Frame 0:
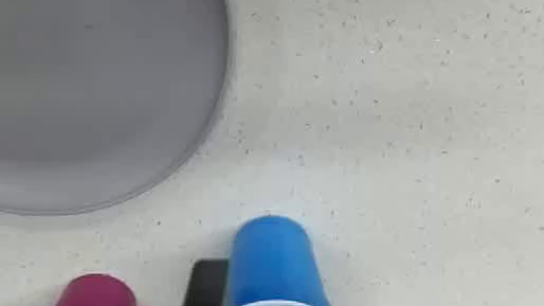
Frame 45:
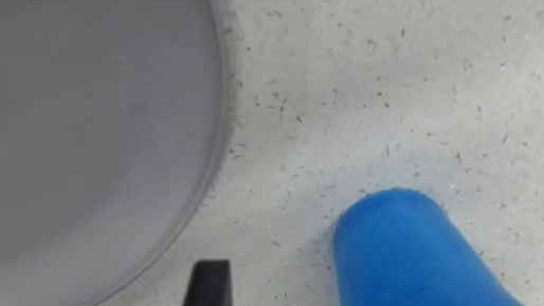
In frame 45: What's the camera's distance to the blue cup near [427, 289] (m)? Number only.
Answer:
0.282
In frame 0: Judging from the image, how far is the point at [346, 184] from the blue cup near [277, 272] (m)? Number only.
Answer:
0.096
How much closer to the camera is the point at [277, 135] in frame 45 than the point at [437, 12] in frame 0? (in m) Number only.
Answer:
0.144
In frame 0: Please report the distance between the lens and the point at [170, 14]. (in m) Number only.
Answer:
0.483
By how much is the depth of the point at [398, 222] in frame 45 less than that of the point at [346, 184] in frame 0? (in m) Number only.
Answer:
0.211
